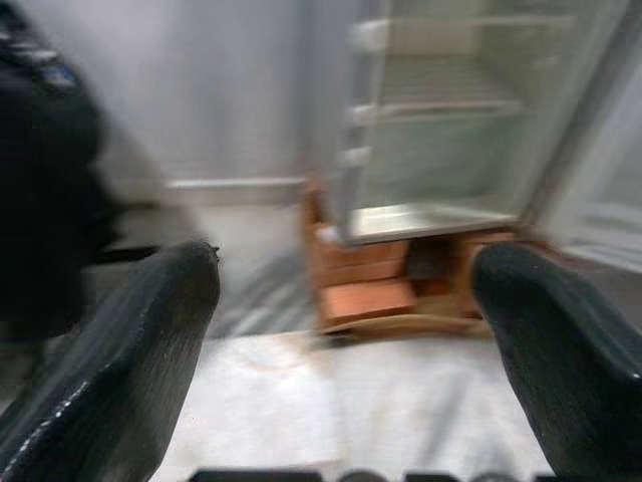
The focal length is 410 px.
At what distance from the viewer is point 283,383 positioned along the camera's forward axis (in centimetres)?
86.3

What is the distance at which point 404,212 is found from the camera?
90.7cm

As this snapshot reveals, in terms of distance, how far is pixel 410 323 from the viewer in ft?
3.058

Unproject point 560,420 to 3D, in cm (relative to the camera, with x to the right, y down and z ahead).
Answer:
(4.1, 3.1, 7.2)

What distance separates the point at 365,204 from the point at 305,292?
286mm

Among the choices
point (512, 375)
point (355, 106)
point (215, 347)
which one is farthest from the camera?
point (215, 347)

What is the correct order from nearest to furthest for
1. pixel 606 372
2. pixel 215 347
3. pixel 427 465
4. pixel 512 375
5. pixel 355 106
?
pixel 606 372 < pixel 512 375 < pixel 355 106 < pixel 427 465 < pixel 215 347

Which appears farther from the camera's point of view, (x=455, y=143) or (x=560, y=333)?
(x=455, y=143)

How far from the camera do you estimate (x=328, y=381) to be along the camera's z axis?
0.868 m

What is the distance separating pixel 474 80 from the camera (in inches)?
35.04

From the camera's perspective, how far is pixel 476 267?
0.101 meters

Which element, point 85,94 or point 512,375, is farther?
point 85,94

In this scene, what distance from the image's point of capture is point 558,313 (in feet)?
0.232

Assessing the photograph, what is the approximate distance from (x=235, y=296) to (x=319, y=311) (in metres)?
0.222

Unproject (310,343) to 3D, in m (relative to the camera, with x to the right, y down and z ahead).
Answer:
(-0.032, 0.231, 0.928)

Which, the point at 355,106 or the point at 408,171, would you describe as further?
the point at 408,171

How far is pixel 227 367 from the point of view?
882 mm

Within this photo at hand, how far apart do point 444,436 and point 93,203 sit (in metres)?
0.825

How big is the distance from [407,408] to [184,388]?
835 mm

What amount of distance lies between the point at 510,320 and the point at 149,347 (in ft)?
0.230

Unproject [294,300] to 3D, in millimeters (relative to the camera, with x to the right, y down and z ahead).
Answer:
(-75, 146, 1019)

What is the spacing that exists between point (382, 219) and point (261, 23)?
20.96 inches

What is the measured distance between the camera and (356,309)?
91.8 cm
